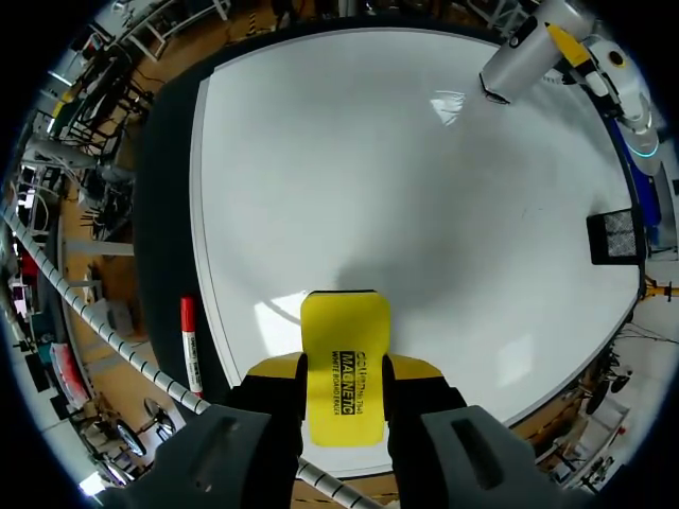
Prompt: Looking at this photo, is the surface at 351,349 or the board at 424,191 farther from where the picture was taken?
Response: My answer is the board at 424,191.

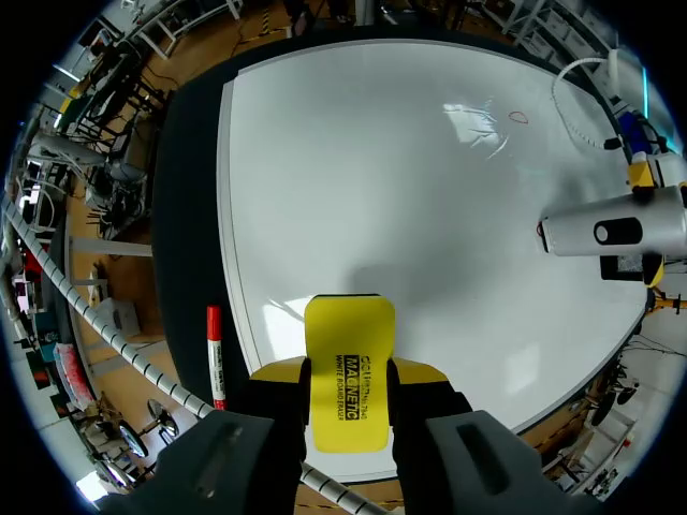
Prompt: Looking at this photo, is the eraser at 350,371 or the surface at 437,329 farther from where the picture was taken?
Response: My answer is the surface at 437,329.

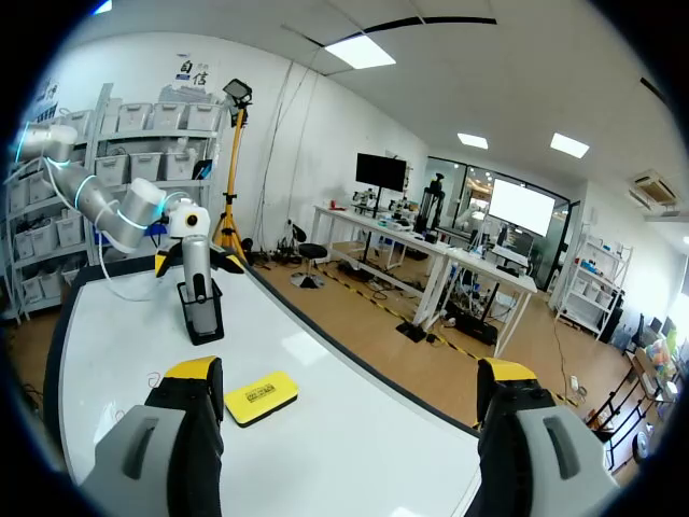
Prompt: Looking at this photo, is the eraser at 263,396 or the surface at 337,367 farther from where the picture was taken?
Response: My answer is the surface at 337,367.

